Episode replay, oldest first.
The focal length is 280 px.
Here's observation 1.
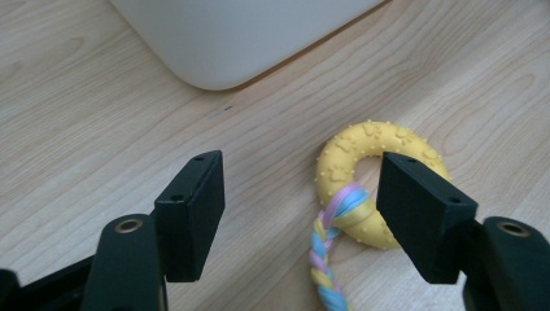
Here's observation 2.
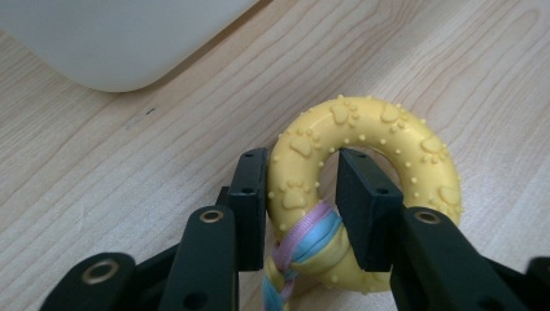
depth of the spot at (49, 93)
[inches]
5.7 inches
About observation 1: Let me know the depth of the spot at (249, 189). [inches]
6.1 inches
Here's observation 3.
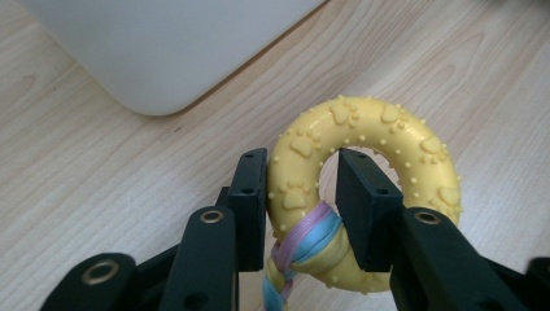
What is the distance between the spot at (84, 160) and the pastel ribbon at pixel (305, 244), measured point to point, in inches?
6.9 inches
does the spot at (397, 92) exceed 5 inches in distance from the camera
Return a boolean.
true
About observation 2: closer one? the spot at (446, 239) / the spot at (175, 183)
the spot at (446, 239)
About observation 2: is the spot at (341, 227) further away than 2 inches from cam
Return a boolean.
true
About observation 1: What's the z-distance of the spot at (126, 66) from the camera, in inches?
7.5 inches
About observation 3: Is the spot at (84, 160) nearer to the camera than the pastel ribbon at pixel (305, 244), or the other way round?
the pastel ribbon at pixel (305, 244)
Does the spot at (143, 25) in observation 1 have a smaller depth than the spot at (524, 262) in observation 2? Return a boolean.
false
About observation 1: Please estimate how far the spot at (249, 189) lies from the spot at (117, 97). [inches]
4.2 inches
